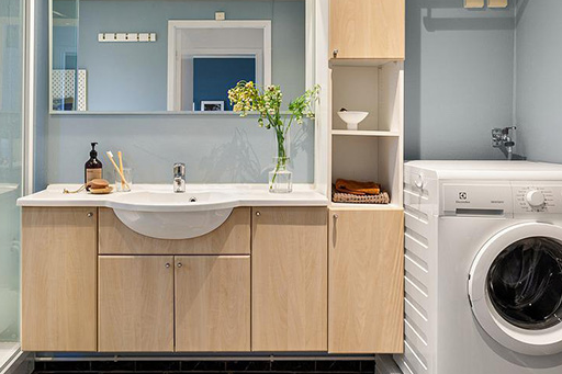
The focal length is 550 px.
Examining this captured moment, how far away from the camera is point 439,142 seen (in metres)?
2.83

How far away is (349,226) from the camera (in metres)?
2.42

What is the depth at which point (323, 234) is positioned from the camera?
7.91 feet

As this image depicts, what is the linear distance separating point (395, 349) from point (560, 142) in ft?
3.70

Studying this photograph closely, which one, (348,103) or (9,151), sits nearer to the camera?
(9,151)

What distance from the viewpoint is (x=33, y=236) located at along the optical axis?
2.30 m

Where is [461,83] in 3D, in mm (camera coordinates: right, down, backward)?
(901, -523, -2812)

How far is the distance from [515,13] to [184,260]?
203 cm

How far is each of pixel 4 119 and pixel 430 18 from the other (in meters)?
2.08

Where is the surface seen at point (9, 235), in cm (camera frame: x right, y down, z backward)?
(-118, 21, -231)

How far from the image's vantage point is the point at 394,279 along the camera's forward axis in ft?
8.05

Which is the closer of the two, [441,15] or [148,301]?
[148,301]

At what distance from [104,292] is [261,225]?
73 centimetres

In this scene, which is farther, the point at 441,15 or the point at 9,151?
the point at 441,15

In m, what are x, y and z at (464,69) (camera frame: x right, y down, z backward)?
(0.92, -0.59, -2.81)

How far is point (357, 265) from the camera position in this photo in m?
2.44

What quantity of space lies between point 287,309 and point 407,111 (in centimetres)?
117

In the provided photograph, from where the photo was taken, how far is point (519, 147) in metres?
2.77

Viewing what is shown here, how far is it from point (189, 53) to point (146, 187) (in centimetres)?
71

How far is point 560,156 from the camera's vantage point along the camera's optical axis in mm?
2432

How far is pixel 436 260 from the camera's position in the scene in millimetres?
2051
